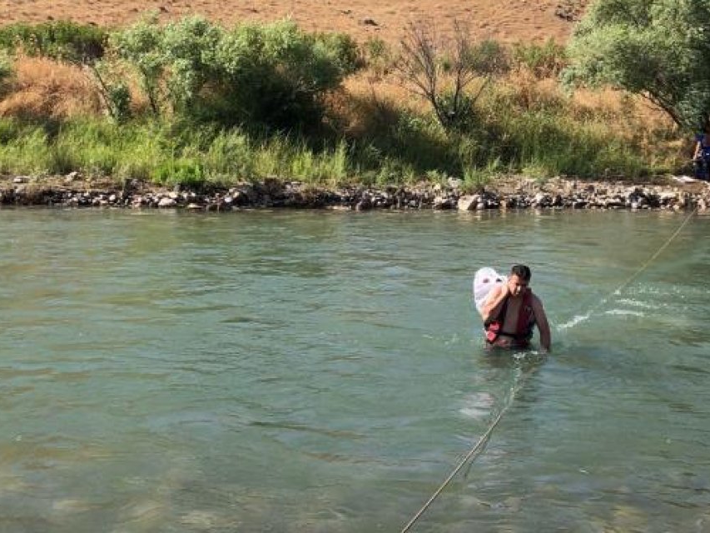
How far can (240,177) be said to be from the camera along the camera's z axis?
28.0 m

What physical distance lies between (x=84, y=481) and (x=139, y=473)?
1.30 ft

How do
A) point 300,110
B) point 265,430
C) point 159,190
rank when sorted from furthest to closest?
1. point 300,110
2. point 159,190
3. point 265,430

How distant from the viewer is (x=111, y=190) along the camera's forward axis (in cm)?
2665

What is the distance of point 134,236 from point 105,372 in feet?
33.1

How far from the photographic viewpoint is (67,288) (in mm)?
14596

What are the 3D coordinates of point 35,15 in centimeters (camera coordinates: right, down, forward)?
(-1514, -1191, 4852)

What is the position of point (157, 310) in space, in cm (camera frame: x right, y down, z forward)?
(-256, 57, 1322)

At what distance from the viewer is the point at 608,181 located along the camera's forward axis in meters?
31.1

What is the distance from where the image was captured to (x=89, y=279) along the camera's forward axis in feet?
50.3

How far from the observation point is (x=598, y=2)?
101 ft

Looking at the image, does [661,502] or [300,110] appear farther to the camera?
[300,110]

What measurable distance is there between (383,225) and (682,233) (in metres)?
6.74

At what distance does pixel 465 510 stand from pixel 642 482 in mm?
1446

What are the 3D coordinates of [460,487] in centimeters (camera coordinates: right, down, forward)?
(77, 161, 731)

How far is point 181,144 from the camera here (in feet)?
98.3

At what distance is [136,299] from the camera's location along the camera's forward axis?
45.6 feet

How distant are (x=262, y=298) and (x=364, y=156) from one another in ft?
55.5

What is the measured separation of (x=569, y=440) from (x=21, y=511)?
429 cm

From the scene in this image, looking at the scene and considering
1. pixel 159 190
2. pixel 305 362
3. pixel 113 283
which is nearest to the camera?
pixel 305 362

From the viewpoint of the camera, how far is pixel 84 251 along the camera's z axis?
59.1 ft

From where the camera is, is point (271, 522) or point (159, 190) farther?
point (159, 190)

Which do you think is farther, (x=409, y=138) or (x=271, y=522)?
(x=409, y=138)
